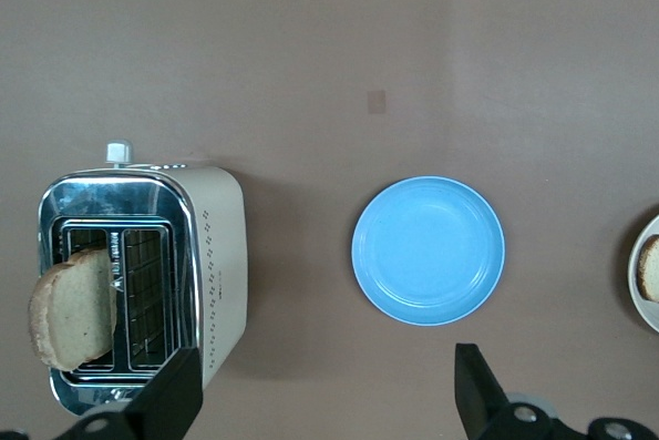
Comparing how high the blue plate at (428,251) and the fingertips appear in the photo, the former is higher.
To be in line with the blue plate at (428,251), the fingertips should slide 103mm right.
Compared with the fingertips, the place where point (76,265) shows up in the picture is higher.
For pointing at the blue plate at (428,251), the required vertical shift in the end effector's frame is down.
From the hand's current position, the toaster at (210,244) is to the left.
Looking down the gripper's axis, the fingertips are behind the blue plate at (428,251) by 404mm.
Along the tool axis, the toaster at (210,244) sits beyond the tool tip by 274mm.
